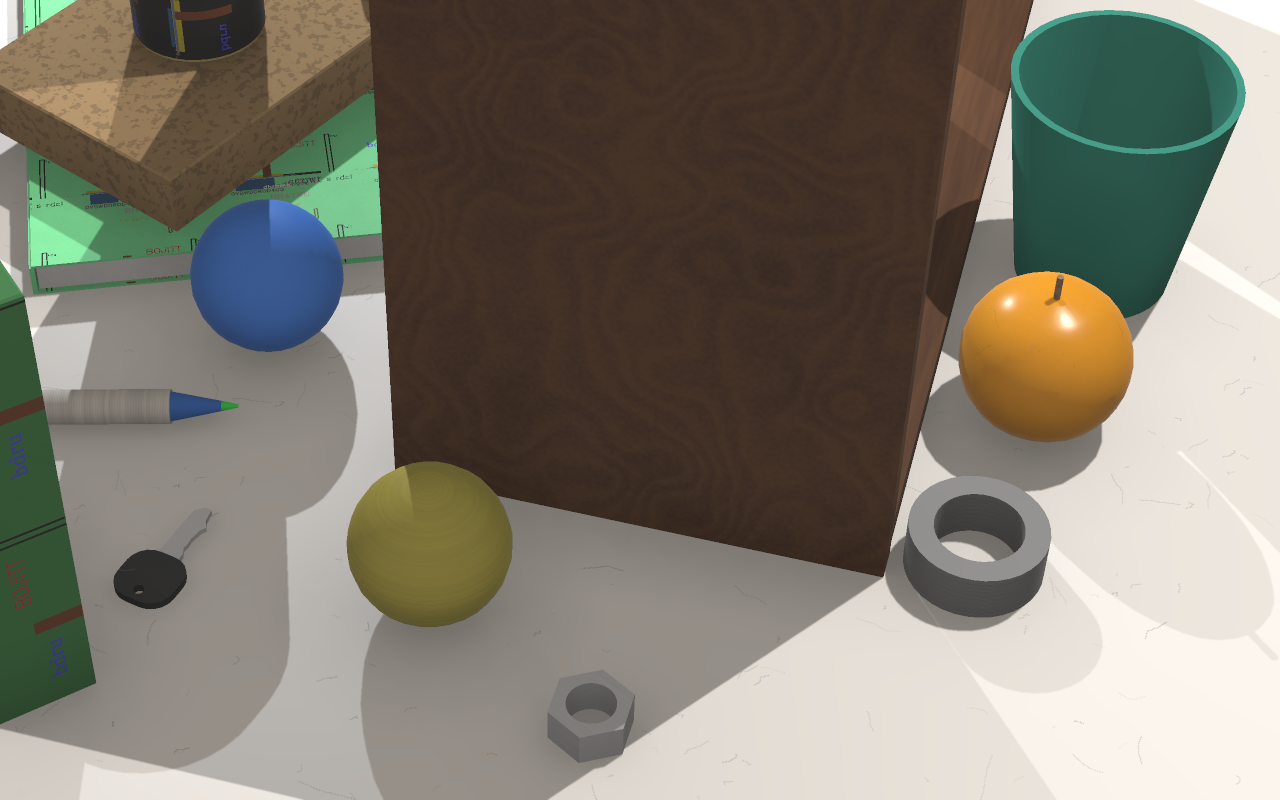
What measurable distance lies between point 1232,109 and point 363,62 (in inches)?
13.69

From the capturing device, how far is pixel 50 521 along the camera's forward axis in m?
0.817

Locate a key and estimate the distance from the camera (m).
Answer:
(160, 567), 0.910 m

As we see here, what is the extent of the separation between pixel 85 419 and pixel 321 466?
0.290 feet

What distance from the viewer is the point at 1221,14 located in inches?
45.78

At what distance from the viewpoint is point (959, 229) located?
1.036 m

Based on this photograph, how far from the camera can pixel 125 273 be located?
101.6cm

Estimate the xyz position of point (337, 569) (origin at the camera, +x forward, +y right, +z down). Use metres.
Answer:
(0.916, -0.106, 0.059)

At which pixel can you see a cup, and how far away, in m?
(1110, 190), 0.960 m

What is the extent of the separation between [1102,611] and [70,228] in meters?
0.420

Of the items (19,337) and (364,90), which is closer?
(19,337)

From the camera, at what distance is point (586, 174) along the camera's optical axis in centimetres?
82.8

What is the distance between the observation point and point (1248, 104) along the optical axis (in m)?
1.117

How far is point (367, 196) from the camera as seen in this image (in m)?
1.037

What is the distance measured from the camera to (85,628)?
856 millimetres

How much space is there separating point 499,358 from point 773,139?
0.146 m

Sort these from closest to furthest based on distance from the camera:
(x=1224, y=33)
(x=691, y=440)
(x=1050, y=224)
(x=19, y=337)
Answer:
(x=19, y=337) → (x=691, y=440) → (x=1050, y=224) → (x=1224, y=33)

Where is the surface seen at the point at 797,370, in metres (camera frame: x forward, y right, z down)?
(0.863, 0.052, -0.010)

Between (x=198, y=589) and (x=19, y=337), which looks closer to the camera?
(x=19, y=337)
